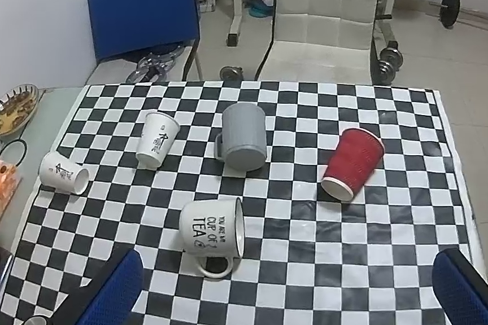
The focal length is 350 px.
| the red paper cup at (351, 165) width (m) | 0.08 |
| checkered tablecloth position in the image | (290, 320) |
| grey mug (x, y) | (241, 137) |
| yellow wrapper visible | No. |
